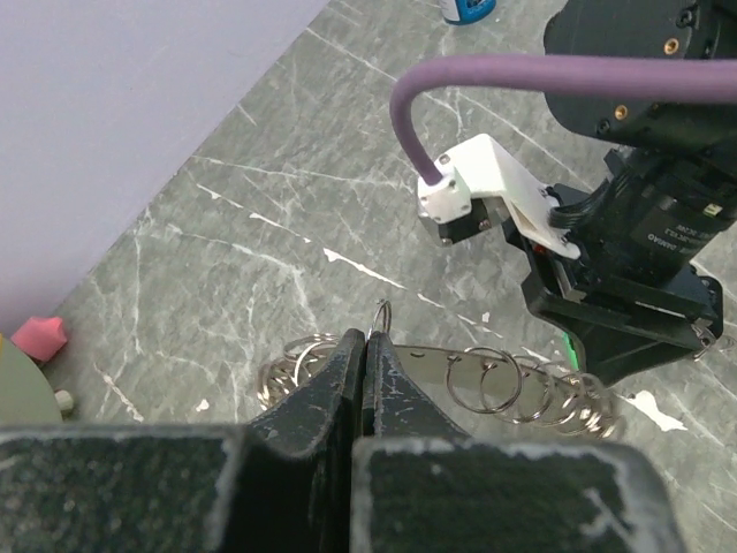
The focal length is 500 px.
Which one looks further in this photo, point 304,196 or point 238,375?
point 304,196

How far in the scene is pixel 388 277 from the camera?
44.2 centimetres

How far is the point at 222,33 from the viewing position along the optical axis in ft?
2.034

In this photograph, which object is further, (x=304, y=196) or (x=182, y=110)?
(x=182, y=110)

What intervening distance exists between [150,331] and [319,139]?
0.903 feet

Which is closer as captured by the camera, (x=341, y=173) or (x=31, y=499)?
(x=31, y=499)

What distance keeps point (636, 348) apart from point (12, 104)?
579 mm

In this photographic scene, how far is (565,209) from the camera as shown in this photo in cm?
24.2

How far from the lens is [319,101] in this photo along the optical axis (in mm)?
604

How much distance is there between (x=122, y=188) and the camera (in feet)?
1.978

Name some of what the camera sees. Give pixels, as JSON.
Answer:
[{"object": "keyring", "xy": [480, 378]}]

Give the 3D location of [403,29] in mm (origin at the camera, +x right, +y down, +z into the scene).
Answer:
(44, -307, 615)

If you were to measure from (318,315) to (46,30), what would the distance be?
38.2 centimetres

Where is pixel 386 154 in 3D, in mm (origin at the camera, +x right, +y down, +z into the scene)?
(19, -126, 518)

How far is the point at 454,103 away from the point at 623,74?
428 mm

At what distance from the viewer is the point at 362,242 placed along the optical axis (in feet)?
1.547

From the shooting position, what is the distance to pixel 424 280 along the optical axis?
1.398 feet

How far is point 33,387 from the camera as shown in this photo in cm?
45.1
